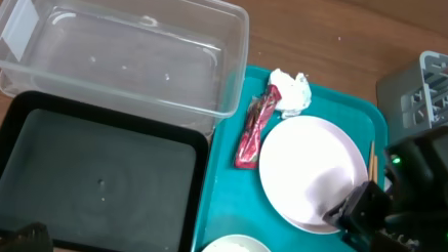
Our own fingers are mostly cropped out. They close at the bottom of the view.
Robot self-check: advance 700 millimeters in gripper direction; still short of the black tray seen at (88, 179)? Return a boolean. false
Is the black tray seen at (88, 179) located on the left relative to the gripper in this image? Return a boolean. true
